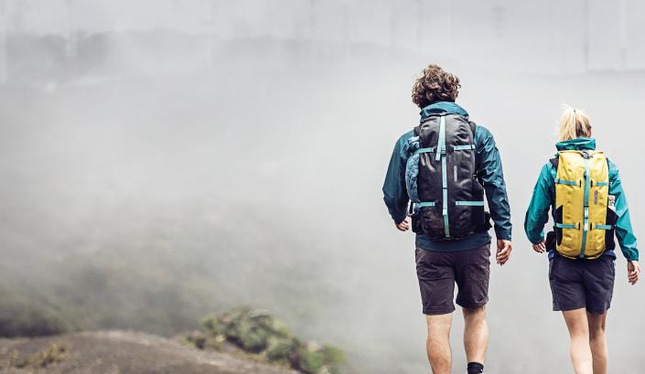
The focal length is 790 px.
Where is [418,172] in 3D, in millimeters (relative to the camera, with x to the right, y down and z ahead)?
(709, -108, 5831)

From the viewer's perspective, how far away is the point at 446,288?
5988 mm

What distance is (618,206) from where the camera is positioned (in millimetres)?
5784

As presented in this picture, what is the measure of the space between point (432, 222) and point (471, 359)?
1177 millimetres

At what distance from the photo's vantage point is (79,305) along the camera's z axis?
3034cm

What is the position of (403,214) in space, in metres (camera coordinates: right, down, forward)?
(0.63, 0.21, 6.10)

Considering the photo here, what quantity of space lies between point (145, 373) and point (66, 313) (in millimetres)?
12611

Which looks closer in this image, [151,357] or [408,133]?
[408,133]

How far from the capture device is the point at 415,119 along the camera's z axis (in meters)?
58.5

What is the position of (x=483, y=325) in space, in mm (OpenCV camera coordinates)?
(1266, 1087, 6167)

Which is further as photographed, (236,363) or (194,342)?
(194,342)

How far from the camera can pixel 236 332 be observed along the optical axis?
2265cm

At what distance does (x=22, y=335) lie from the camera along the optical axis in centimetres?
2615

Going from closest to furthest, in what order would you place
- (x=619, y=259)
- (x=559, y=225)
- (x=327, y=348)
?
(x=559, y=225)
(x=327, y=348)
(x=619, y=259)

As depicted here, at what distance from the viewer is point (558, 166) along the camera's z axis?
5787 mm

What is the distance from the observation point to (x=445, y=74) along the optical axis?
615 centimetres

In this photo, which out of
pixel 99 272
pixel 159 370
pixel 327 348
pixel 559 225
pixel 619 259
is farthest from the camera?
pixel 619 259

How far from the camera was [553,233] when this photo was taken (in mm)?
5853

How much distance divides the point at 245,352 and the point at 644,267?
96.3 ft

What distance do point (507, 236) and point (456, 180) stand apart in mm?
590

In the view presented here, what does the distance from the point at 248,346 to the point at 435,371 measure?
16.2 meters

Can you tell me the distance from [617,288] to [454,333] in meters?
13.5

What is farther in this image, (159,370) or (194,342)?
(194,342)
